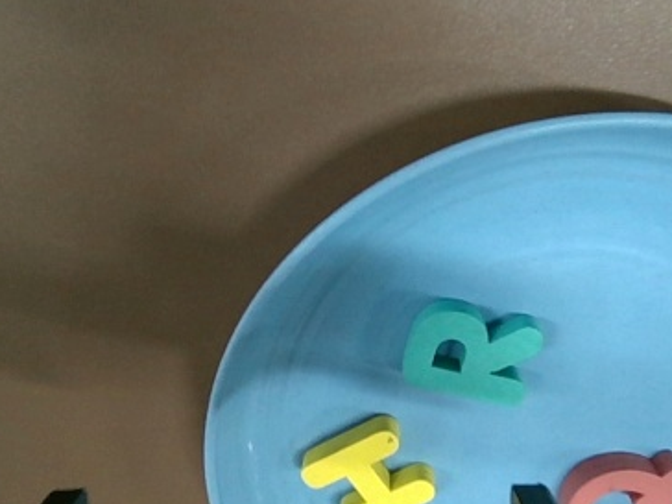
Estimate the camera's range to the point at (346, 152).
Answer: ~18.1 cm
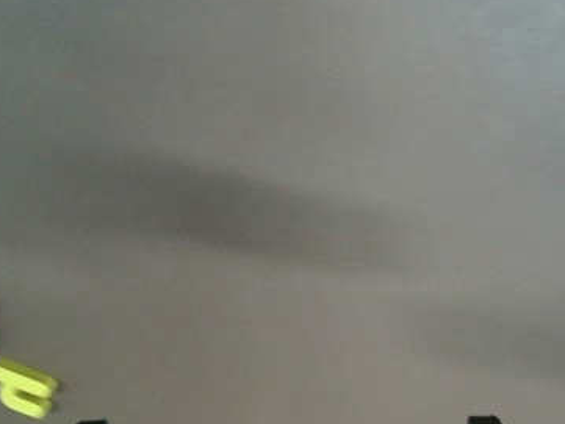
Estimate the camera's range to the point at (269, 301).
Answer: ~30.4 cm
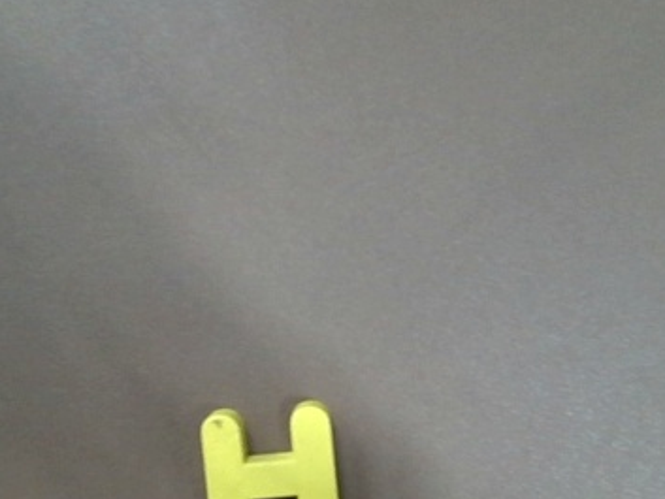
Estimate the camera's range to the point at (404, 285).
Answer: ~17.6 cm
